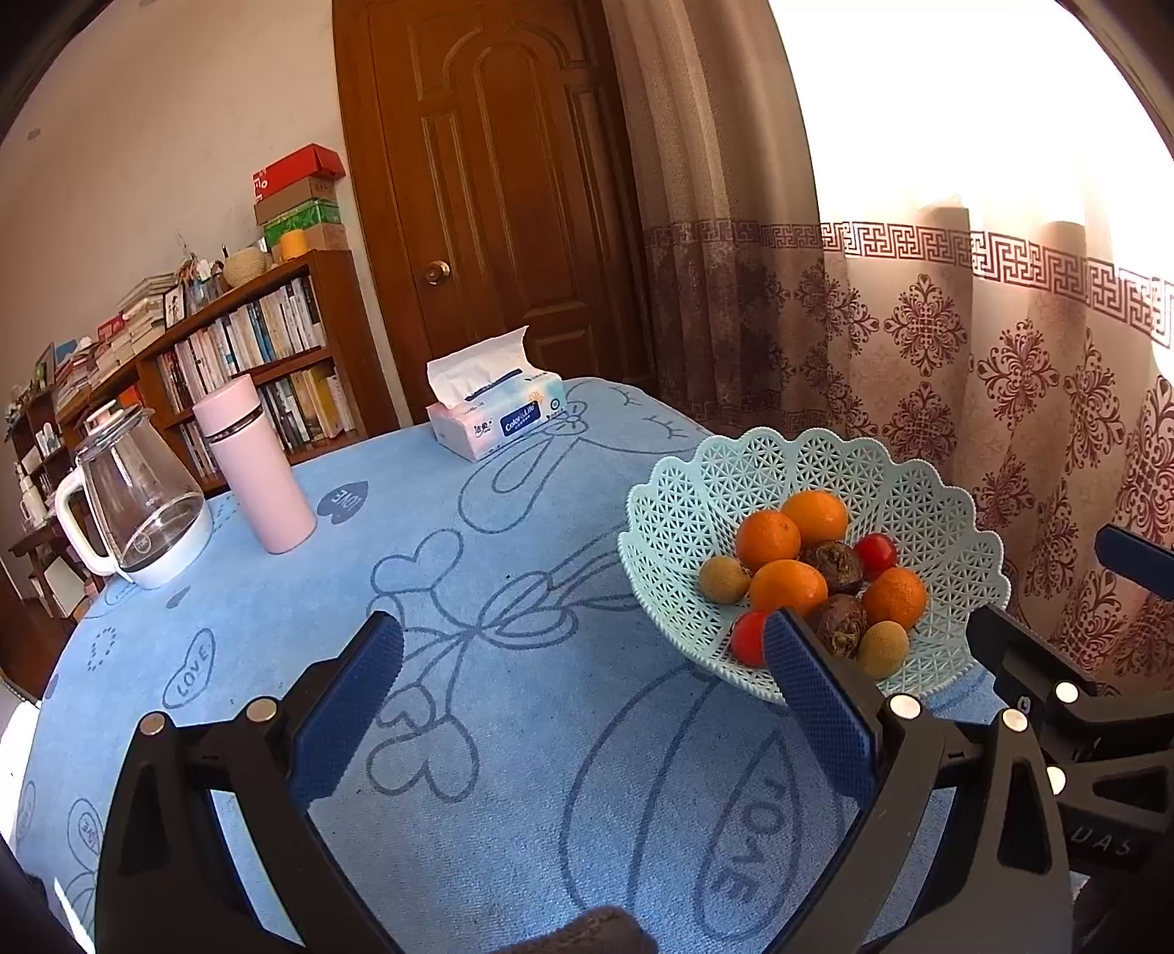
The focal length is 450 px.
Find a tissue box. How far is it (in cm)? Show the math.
Location: (507, 409)
Endpoints: (489, 385), (512, 441)
Apparent size = sqrt((512 - 489)^2 + (441 - 385)^2) = 61 px
Physical size: about 6.4 cm
Depth = focal length * physical size / apparent size = 450 * 6.4 / 61 = 47.2 cm
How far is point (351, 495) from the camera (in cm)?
42.5
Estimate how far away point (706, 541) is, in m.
0.27
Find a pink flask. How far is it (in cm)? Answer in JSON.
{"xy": [238, 432], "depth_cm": 30.0}
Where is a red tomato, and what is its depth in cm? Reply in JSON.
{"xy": [874, 548], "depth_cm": 22.2}
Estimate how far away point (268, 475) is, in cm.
33.2
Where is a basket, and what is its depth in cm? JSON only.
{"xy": [687, 514], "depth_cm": 27.4}
